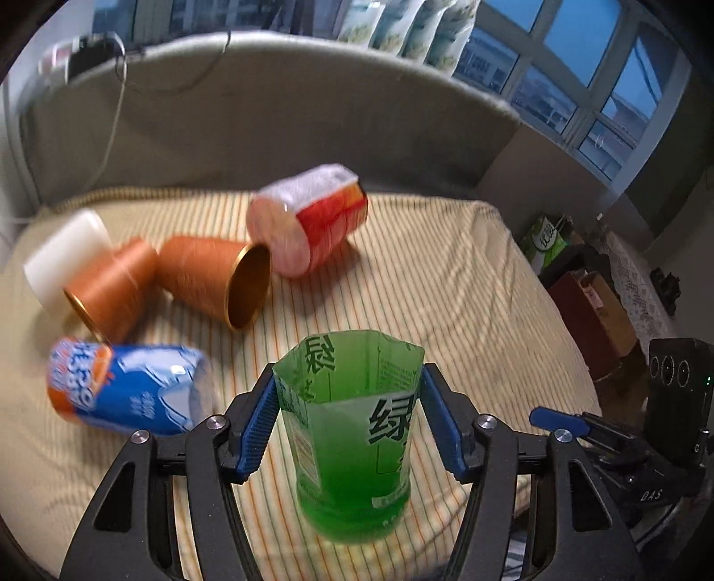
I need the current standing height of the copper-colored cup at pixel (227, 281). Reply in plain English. In this pose, the height of the copper-colored cup at pixel (227, 281) is 6.9cm.
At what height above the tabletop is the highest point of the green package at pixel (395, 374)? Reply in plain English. The top of the green package at pixel (395, 374) is 12.6cm above the tabletop.
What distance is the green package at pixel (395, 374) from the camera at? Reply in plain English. By my estimate, the green package at pixel (395, 374) is 12.8cm from the camera.
